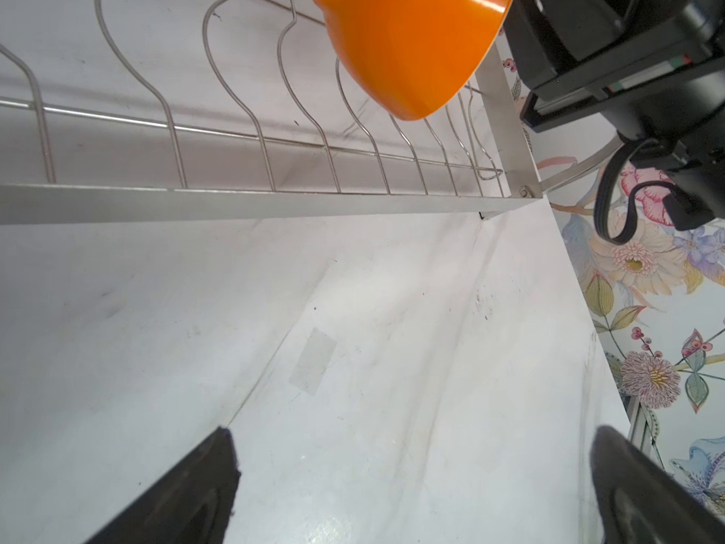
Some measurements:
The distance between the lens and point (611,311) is 21.8 inches.
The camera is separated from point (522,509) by 12.0 inches.
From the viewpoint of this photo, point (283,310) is 8.5 inches away.
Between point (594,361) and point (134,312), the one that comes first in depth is point (134,312).
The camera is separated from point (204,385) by 7.2 inches.
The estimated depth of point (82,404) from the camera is 6.2 inches.
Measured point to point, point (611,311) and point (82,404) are 25.6 inches apart.
